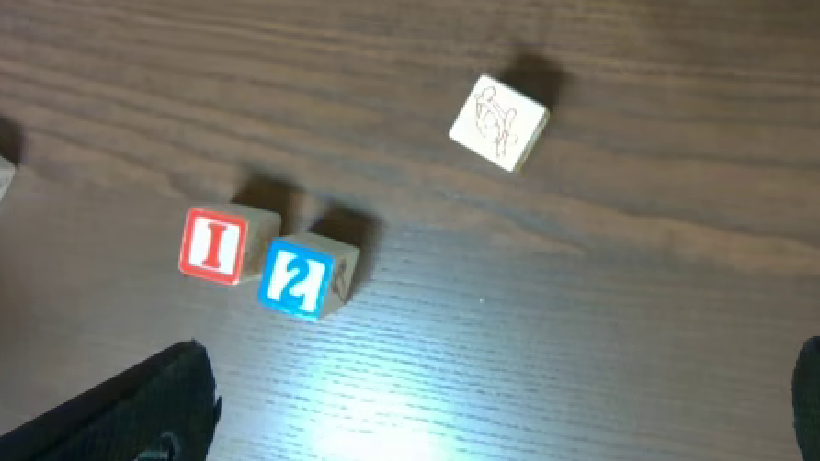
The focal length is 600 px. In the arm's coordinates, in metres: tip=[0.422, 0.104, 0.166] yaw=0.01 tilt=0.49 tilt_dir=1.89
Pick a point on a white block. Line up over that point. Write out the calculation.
White block: at (502, 118)
Spot straight below the gripper: (559, 261)
Error right in the picture ≈ -0.021 m
Error up in the picture ≈ 0.060 m
Picture right, in the arm's axes = (cos(yaw), sin(yaw)) = (cos(0.01), sin(0.01)) = (1.000, 0.010)
Picture up, in the arm's axes = (-sin(yaw), cos(yaw)) = (-0.010, 1.000)
Move = error right * picture right + error up * picture up = -0.021 * (1.000, 0.010) + 0.060 * (-0.010, 1.000) = (-0.022, 0.060) m
Goal = tip + move = (0.422, 0.104) + (-0.022, 0.060) = (0.400, 0.164) m
Distance to move = sqrt((-0.022)^2 + 0.060^2) = 0.064 m
Already lined up (within 0.02 m)? 0.064 >= 0.02, so no
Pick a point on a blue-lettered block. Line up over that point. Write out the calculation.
Blue-lettered block: at (309, 265)
Spot straight below the gripper: (559, 261)
Error right in the picture ≈ -0.104 m
Error up in the picture ≈ -0.002 m
Picture right, in the arm's axes = (cos(yaw), sin(yaw)) = (cos(0.01), sin(0.01)) = (1.000, 0.010)
Picture up, in the arm's axes = (-sin(yaw), cos(yaw)) = (-0.010, 1.000)
Move = error right * picture right + error up * picture up = -0.104 * (1.000, 0.010) + (-0.002) * (-0.010, 1.000) = (-0.104, -0.003) m
Goal = tip + move = (0.422, 0.104) + (-0.104, -0.003) = (0.318, 0.101) m
Distance to move = sqrt((-0.104)^2 + (-0.003)^2) = 0.104 m
Already lined up (within 0.02 m)? 0.104 >= 0.02, so no
